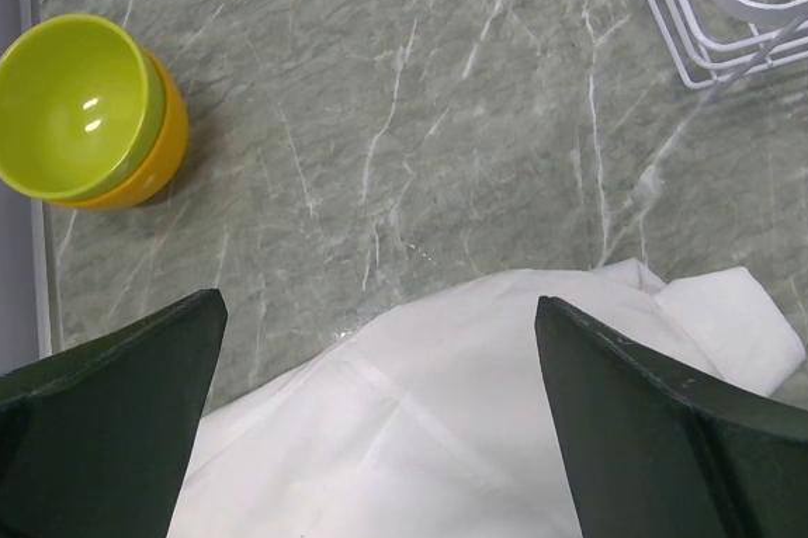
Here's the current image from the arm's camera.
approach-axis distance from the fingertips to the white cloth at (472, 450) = 0.3 inches.
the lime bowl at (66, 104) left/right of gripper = Left.
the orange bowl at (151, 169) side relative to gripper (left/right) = Left.
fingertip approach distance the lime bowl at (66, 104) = 8.4 inches.
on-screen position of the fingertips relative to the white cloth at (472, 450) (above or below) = Above.
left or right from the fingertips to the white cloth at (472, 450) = Right.
